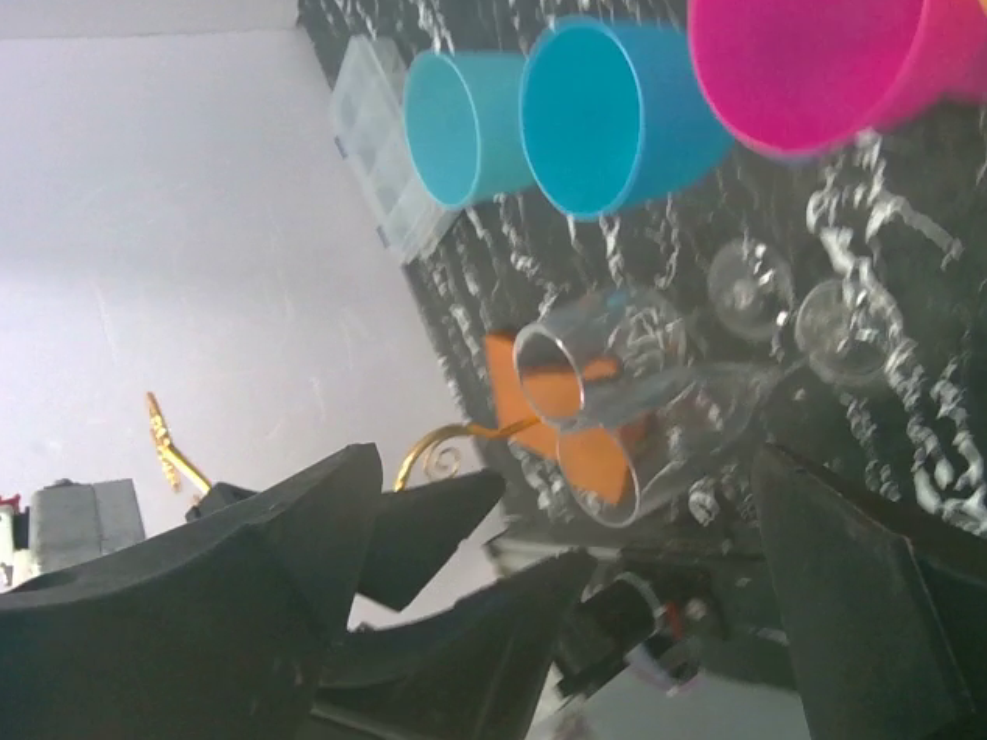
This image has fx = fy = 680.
the pink cup at (x=822, y=66) distance from viewpoint - 255 millimetres
